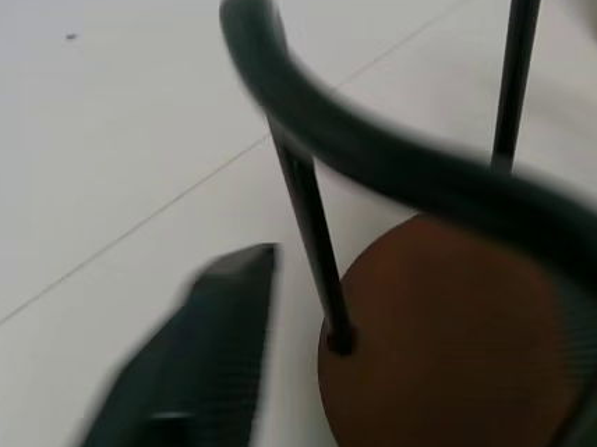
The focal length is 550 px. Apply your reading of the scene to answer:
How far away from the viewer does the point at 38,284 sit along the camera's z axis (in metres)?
0.224

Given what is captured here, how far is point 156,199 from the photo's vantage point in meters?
0.239

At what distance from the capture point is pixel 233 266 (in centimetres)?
8.8

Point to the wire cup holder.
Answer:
(465, 355)

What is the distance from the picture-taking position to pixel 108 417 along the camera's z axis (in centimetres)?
6.6

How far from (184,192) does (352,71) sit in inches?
3.85

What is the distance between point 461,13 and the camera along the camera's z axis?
0.273 metres

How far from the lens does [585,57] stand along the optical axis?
23.6 centimetres

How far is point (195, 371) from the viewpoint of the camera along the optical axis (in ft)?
0.223

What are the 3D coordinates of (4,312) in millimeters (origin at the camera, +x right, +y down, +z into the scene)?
(-111, 34, 219)

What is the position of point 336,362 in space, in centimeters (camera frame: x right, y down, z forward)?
(1.2, 4.2, 16.7)

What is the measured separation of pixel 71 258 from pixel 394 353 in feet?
0.452

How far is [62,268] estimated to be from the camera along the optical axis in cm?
22.7
